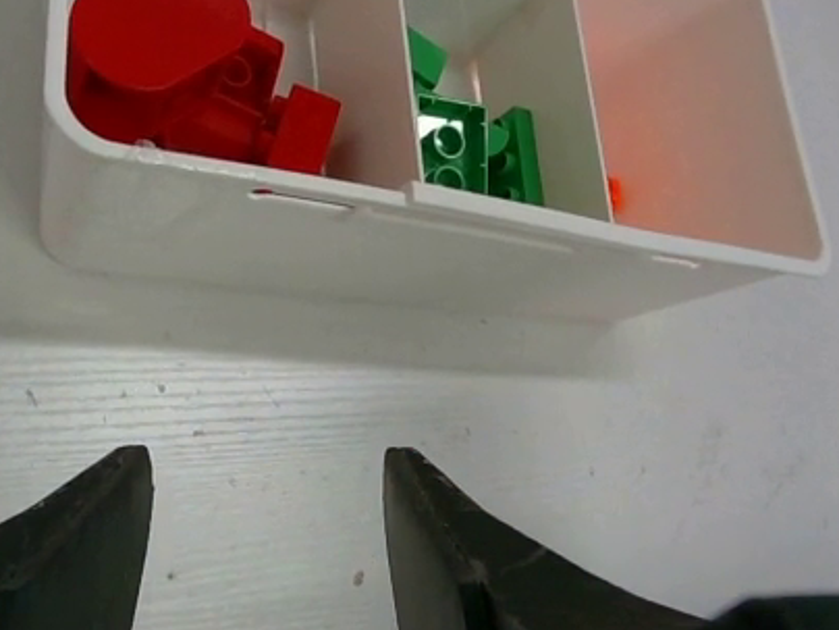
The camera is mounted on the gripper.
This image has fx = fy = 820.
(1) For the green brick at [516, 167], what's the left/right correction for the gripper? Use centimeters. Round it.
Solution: right: 9 cm
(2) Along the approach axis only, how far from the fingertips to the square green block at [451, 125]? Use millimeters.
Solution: 180 mm
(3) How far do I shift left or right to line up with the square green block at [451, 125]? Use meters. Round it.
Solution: right: 0.06 m
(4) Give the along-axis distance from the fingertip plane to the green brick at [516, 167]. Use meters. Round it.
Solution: 0.19 m
